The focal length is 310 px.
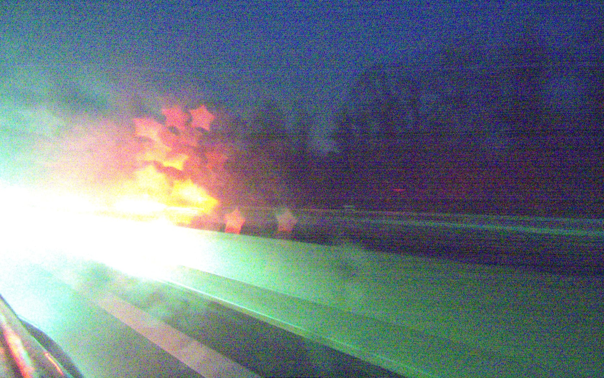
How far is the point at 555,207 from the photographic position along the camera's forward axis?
2912 cm

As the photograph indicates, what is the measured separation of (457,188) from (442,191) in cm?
160

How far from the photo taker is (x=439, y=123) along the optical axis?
130 feet

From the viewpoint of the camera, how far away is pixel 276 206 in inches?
1924

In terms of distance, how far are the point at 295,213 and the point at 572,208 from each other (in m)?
28.5

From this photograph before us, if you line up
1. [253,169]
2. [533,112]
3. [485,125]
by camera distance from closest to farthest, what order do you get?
[533,112] → [485,125] → [253,169]

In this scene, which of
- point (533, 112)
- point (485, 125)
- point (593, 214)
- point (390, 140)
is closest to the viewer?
point (593, 214)

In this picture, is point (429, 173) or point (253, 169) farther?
point (253, 169)

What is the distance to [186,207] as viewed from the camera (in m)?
21.7

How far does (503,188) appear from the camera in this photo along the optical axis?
112ft

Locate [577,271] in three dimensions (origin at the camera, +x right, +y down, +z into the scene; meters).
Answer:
(1.90, 0.55, 2.13)

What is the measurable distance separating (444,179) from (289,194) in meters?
22.2

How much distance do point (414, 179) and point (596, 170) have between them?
1758 centimetres

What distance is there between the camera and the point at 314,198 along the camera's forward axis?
154 ft

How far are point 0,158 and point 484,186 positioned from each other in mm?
40143

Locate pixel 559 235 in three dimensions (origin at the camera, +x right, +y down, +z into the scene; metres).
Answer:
(13.62, 2.42, 16.33)

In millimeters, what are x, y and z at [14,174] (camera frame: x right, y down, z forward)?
(-3555, -169, 3950)

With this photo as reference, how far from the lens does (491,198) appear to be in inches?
1308

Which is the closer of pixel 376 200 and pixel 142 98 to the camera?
pixel 142 98

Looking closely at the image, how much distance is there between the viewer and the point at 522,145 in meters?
43.3

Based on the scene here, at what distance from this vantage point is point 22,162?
13.8ft

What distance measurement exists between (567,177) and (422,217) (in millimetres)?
19462

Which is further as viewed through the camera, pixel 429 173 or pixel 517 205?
pixel 429 173
